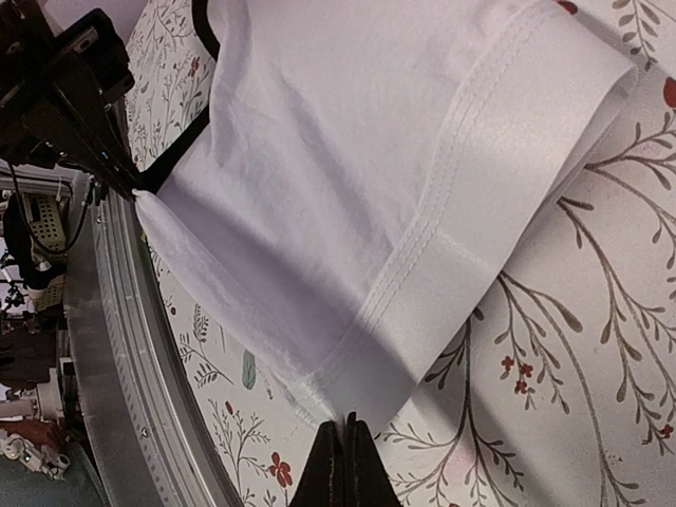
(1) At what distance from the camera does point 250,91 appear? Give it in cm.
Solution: roughly 15.3 centimetres
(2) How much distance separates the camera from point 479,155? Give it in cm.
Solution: roughly 9.4 centimetres
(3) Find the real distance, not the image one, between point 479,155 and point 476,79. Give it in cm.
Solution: roughly 2.4 centimetres
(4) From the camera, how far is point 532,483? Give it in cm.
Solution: roughly 8.5 centimetres
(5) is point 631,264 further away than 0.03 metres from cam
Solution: yes
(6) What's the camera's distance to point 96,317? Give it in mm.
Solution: roughly 408 millimetres
